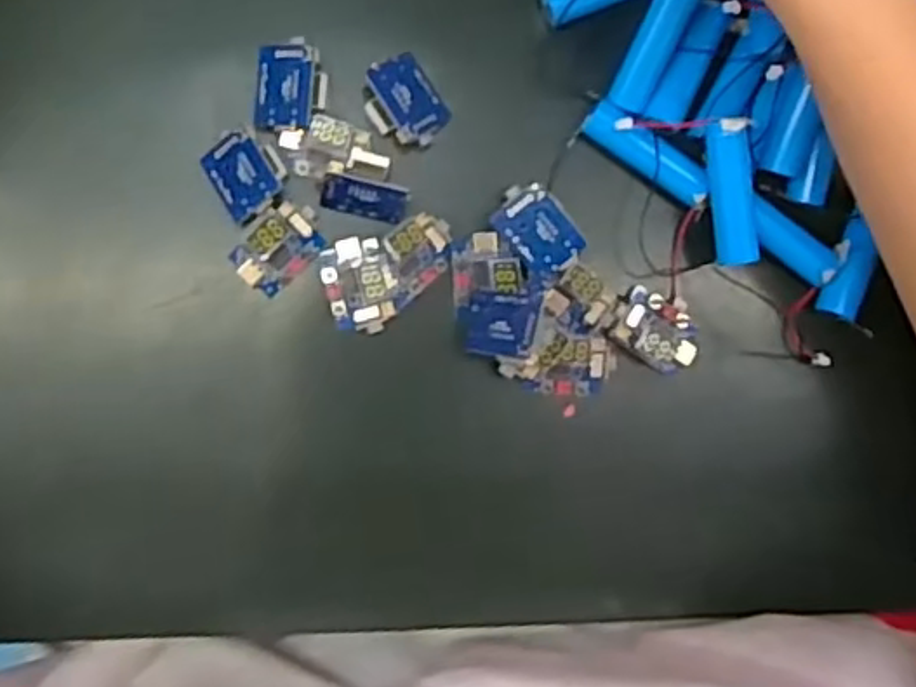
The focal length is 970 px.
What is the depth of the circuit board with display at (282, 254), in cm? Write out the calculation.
Edge pixels: (241, 281), (312, 213)
Physical span ≈ 3.4 cm
Span in pixels = √((312 - 241)² + (281 - 213)²) = 98 px
Depth = focal length × physical span / span in pixels = 970 × 3.4 / 98 = 33.7 cm
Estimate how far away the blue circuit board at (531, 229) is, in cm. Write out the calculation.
Edge pixels: (505, 192), (570, 266)
Physical span ≈ 3.5 cm
Span in pixels = √((570 - 505)² + (266 - 192)²) = 98 px
Depth = focal length × physical span / span in pixels = 970 × 3.5 / 98 = 34.6 cm
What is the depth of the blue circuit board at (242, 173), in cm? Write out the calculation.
Edge pixels: (220, 138), (265, 209)
Physical span ≈ 2.9 cm
Span in pixels = √((265 - 220)² + (209 - 138)²) = 84 px
Depth = focal length × physical span / span in pixels = 970 × 2.9 / 84 = 33.5 cm
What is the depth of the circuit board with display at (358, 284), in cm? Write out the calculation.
Edge pixels: (358, 237), (358, 331)
Physical span ≈ 3.3 cm
Span in pixels = 331 - 237 = 94 px
Depth = focal length × physical span / span in pixels = 970 × 3.3 / 94 = 34.1 cm
